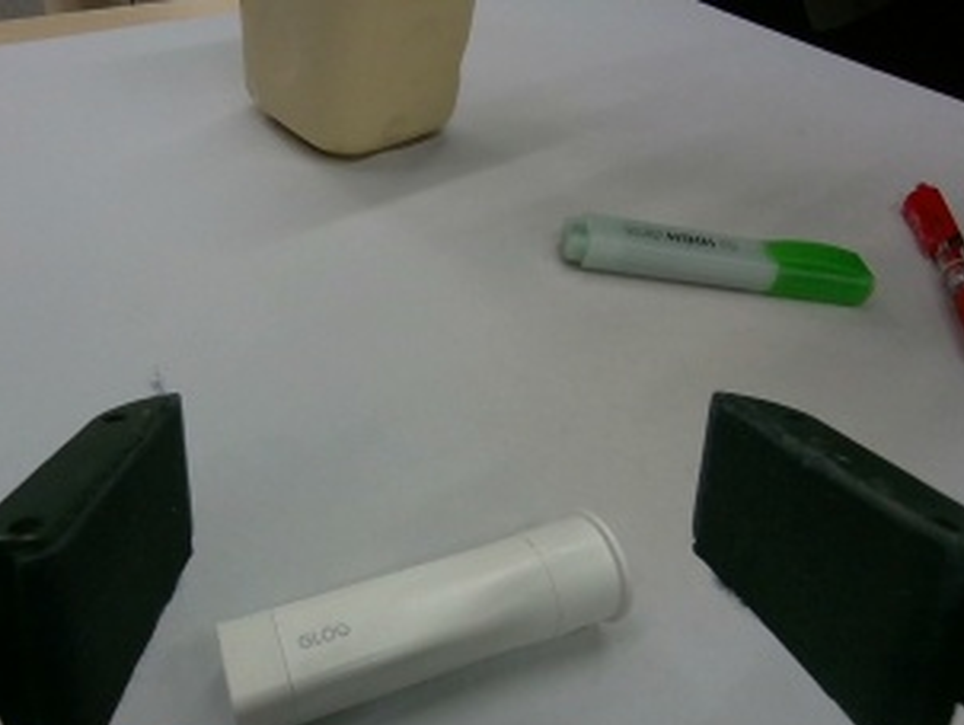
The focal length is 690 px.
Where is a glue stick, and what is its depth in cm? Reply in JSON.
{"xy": [432, 624], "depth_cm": 13.9}
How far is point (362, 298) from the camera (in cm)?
24.6
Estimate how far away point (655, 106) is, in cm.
39.8
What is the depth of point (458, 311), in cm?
24.5
